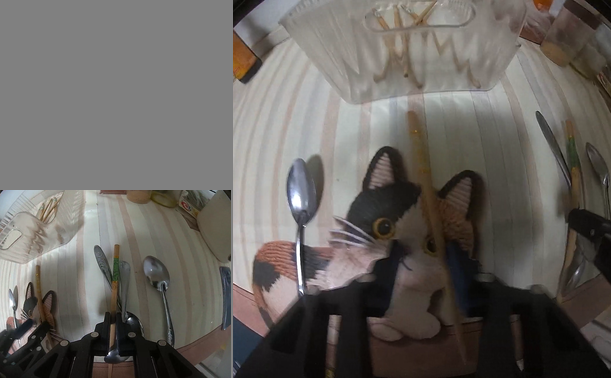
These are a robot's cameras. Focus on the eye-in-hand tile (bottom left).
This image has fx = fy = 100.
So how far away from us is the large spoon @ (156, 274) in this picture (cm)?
13.2
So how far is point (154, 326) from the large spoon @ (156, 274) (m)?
0.076
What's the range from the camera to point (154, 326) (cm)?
12.9
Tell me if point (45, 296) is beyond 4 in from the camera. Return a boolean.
true
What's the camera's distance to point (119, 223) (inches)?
6.0
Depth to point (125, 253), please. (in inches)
5.7
